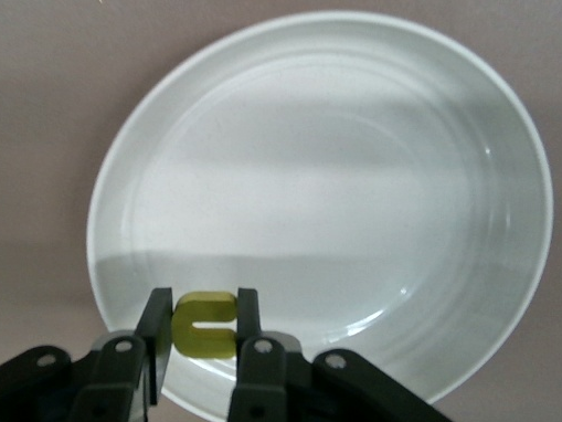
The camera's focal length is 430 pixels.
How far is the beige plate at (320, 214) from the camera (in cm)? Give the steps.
True span ~ 18.9 cm
Opposite edges: (114, 142), (550, 242)
Span in pixels = sqrt((550 - 114)**2 + (242 - 142)**2) = 447 px
Distance from the camera = focal length * true span / span in pixels = 430 * 18.9 / 447 = 18.2 cm
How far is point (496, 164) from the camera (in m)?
0.183
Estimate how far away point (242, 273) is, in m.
0.207
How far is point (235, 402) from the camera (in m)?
0.089
